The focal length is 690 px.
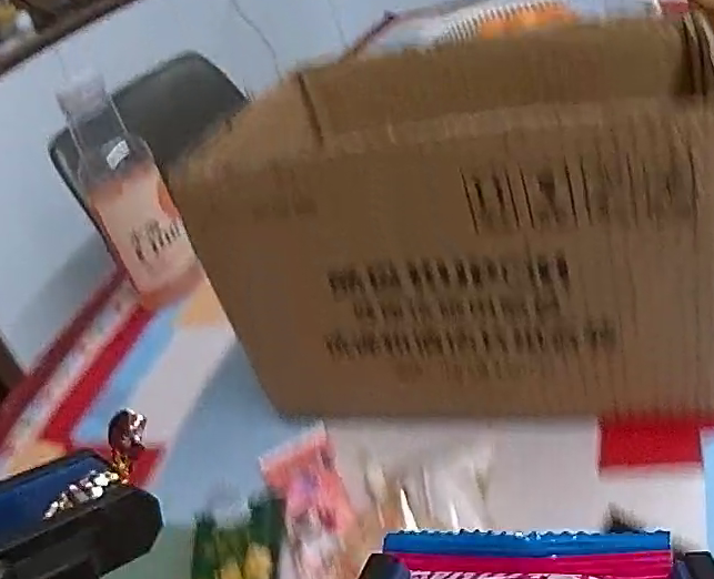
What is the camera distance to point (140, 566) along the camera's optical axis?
0.326m

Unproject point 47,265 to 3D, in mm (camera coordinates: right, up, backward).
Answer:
(-566, 59, -1152)

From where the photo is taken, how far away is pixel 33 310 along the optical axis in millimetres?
1119

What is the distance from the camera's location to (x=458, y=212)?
0.831 feet

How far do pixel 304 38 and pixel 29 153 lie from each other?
1.084m

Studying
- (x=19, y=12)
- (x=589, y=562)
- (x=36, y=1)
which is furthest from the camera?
(x=36, y=1)

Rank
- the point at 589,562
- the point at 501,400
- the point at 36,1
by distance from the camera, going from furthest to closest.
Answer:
the point at 36,1
the point at 501,400
the point at 589,562

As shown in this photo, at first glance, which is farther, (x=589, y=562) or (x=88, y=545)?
(x=88, y=545)

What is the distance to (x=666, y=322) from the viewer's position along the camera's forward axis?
247 millimetres

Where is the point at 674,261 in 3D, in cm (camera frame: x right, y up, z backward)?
(11.4, 1.2, -23.1)

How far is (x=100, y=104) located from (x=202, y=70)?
0.693m

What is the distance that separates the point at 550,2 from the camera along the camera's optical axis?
0.775 meters

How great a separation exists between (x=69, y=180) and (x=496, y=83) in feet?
2.459

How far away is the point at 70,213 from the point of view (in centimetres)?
120.8

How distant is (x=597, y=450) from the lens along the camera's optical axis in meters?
0.284

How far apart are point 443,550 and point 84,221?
126.5 cm

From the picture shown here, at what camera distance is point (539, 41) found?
0.341 meters

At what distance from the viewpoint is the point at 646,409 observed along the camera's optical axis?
0.280 meters

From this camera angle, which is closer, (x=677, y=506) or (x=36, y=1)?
(x=677, y=506)

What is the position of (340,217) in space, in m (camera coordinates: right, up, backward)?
(-0.007, 0.029, -0.275)

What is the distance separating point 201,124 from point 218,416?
2.585 ft

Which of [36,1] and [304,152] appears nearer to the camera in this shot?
[304,152]

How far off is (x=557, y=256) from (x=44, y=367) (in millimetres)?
461
